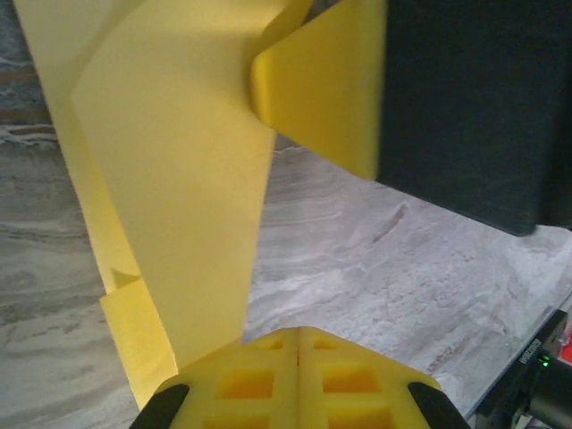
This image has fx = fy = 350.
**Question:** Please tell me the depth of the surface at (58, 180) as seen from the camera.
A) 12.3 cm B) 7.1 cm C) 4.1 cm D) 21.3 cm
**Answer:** B)

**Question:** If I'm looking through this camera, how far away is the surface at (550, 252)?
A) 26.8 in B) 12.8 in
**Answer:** B)

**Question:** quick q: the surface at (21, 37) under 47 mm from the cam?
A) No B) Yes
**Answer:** A)

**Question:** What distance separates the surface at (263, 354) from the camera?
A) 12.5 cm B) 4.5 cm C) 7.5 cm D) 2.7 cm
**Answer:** C)

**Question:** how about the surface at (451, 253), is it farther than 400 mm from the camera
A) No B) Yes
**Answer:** A)

